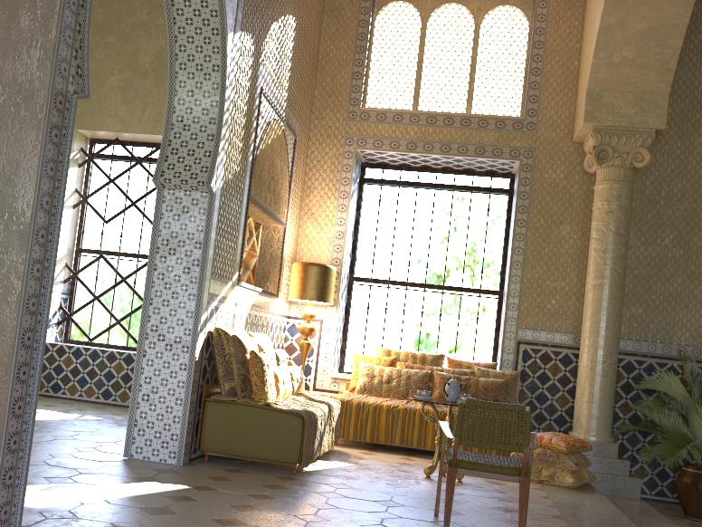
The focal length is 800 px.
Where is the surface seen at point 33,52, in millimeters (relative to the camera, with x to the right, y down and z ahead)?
(-2064, -1368, 5185)

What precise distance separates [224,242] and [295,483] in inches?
120

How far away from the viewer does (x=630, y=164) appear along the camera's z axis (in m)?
12.7

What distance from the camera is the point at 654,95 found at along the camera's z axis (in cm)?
1250

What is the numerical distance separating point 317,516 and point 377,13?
1014cm

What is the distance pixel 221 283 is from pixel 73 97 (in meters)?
4.33

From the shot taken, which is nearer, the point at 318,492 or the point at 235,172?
the point at 318,492

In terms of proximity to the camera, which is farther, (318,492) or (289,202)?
(289,202)

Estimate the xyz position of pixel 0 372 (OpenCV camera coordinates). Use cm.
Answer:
(-228, 71, 509)

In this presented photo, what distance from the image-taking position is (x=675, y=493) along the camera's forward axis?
42.2 ft

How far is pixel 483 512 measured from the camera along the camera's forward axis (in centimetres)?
827

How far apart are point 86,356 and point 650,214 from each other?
10.1m

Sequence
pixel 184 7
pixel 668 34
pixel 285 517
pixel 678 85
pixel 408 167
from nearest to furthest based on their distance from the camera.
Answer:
pixel 285 517, pixel 184 7, pixel 668 34, pixel 678 85, pixel 408 167

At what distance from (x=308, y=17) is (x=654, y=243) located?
266 inches

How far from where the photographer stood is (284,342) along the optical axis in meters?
13.8

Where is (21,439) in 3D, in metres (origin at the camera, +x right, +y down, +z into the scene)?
(-2.28, 1.21, 5.40)

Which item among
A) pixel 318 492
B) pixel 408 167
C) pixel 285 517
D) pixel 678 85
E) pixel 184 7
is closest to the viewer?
pixel 285 517

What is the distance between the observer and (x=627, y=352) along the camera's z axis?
43.2 ft

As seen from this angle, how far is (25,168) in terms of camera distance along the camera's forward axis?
5.20 m

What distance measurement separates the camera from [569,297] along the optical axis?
13.4m

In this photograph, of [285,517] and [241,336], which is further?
[241,336]

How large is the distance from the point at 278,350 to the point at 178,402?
265 centimetres

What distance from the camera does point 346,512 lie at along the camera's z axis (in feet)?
24.4
